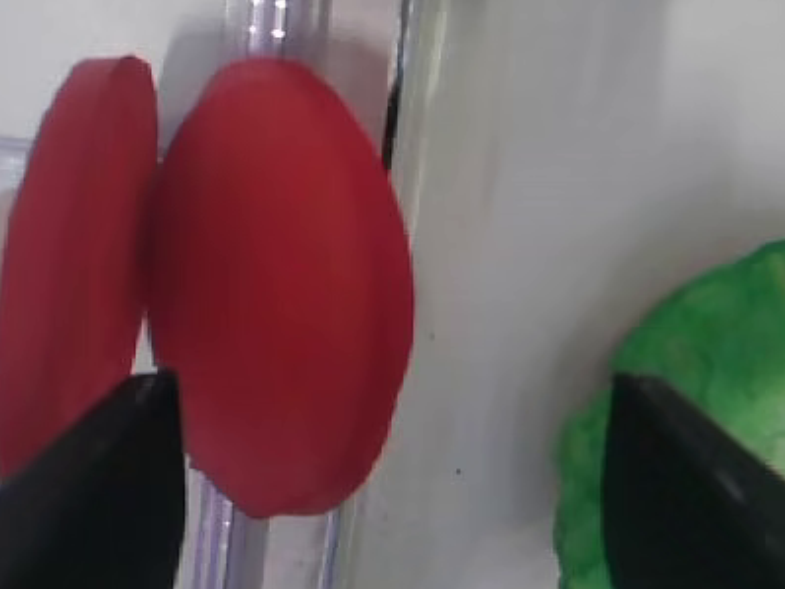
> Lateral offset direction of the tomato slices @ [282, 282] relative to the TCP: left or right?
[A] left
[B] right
[A] left
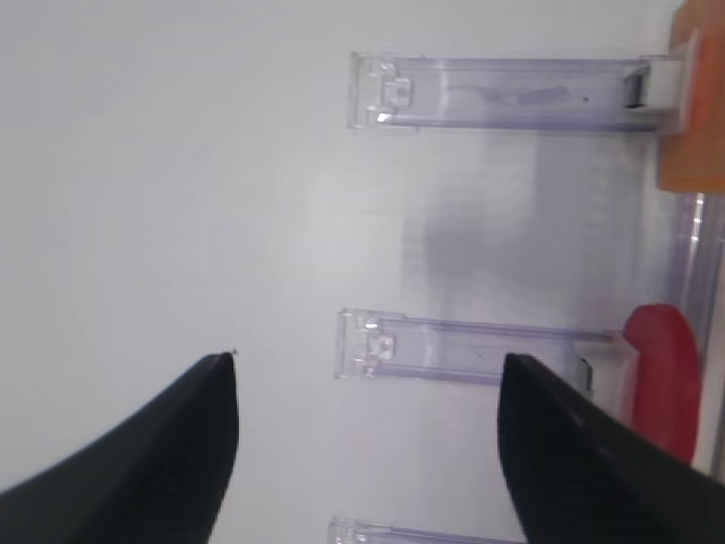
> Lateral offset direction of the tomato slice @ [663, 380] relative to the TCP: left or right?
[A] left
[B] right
[B] right
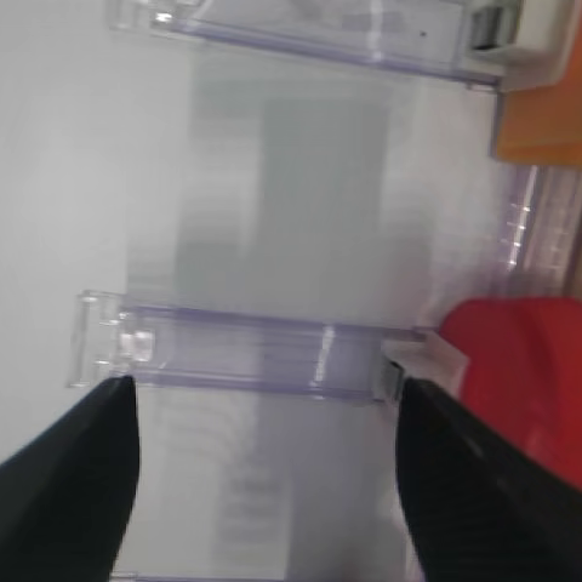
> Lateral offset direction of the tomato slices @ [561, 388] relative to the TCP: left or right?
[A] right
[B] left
[A] right
